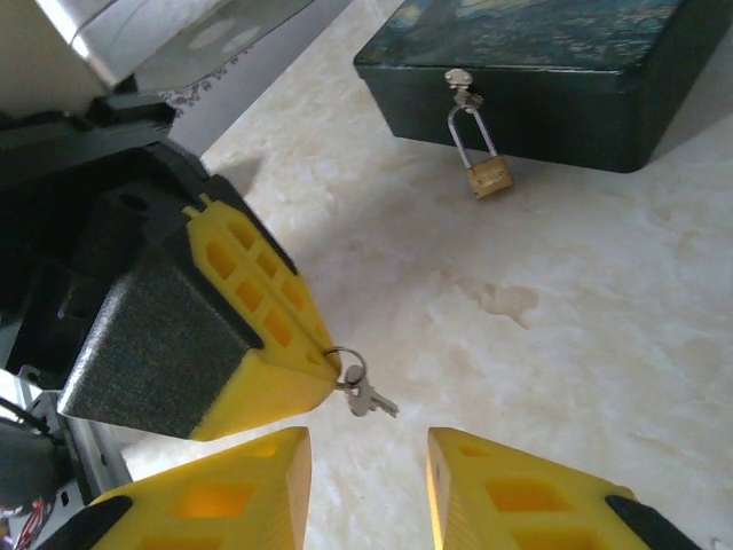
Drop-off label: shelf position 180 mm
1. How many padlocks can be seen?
One
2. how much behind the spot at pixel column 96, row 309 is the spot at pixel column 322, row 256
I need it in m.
About 0.305 m further away.
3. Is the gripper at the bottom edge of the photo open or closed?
Open
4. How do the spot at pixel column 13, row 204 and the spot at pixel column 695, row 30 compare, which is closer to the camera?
It's the spot at pixel column 13, row 204.
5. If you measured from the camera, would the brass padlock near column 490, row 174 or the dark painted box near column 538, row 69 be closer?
Pretty sure it's the dark painted box.
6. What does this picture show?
A robot workspace with yellow gripper fingers in view, some small metal items and a dark box on a pale marbled surface.
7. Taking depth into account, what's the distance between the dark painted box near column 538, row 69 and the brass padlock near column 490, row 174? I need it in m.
I get 0.082 m.
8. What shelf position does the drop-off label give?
180 mm
